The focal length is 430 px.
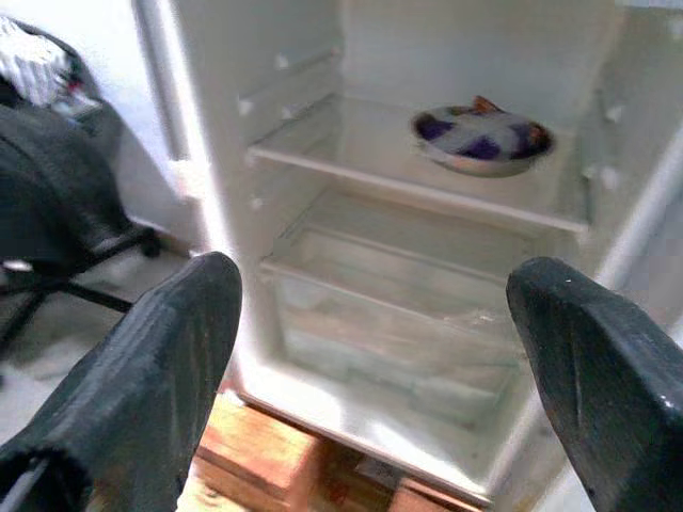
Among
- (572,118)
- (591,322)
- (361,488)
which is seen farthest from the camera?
(361,488)

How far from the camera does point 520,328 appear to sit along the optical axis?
9.7 cm

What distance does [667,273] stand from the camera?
28.0 cm

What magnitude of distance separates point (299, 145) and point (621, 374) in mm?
558

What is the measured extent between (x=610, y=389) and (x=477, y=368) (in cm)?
52.8

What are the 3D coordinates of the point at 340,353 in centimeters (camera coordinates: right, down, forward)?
(-0.2, 15.7, 66.6)

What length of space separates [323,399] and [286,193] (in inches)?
12.90

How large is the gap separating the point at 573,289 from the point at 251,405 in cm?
71.9

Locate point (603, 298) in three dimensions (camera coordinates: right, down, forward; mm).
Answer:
(44, 8, 72)

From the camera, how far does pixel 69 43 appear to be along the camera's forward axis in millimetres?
993

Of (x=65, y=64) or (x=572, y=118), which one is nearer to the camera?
(x=572, y=118)

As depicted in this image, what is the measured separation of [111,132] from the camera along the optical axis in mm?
1038

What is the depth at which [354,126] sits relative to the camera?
0.683 metres

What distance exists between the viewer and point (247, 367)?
2.159ft

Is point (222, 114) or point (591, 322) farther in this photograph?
point (222, 114)

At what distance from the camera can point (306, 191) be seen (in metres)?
0.658

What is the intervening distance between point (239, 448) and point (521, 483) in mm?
408

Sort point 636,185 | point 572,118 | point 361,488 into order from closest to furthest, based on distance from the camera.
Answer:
point 636,185, point 572,118, point 361,488

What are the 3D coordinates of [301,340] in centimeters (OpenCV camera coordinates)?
(-6.4, 14.1, 68.5)

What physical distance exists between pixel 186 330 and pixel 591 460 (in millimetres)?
70

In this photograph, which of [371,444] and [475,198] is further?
[371,444]

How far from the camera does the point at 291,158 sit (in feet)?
1.553

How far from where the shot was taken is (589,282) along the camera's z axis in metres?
0.080
